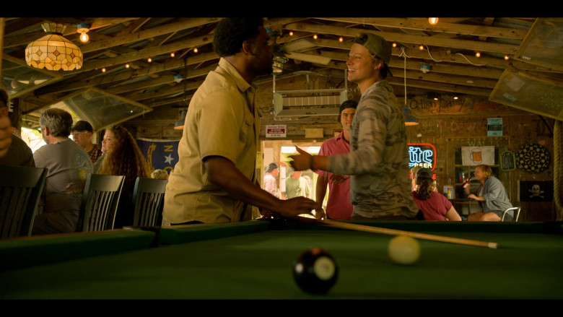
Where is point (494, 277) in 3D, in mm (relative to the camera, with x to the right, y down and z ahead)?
(515, 287, 1169)

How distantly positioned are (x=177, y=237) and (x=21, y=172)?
4.07 feet

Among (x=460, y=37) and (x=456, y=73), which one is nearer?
(x=460, y=37)

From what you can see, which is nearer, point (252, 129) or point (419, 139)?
point (252, 129)

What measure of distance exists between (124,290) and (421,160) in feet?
33.7

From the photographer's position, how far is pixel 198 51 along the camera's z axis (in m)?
9.24

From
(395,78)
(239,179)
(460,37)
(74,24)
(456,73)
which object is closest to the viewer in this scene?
(239,179)

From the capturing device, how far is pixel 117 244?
1530 mm

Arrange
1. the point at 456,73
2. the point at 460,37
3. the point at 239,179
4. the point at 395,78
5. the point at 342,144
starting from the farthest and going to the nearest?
the point at 395,78, the point at 456,73, the point at 460,37, the point at 342,144, the point at 239,179

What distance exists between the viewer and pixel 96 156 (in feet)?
21.2

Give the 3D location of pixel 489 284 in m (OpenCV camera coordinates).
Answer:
(0.46, 0.28, 1.08)

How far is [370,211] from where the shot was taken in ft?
8.43

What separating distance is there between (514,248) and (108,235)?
143 cm

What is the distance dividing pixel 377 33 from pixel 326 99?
1997 millimetres

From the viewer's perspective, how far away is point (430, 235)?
1.96m

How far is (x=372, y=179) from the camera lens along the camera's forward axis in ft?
8.14

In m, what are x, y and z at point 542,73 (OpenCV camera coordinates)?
(3.89, -1.27, 7.23)

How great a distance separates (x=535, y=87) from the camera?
7477 mm

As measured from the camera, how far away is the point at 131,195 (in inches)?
167

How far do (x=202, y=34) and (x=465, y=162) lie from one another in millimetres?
6205

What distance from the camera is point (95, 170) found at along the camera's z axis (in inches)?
201

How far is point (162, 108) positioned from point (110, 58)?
13.7 feet
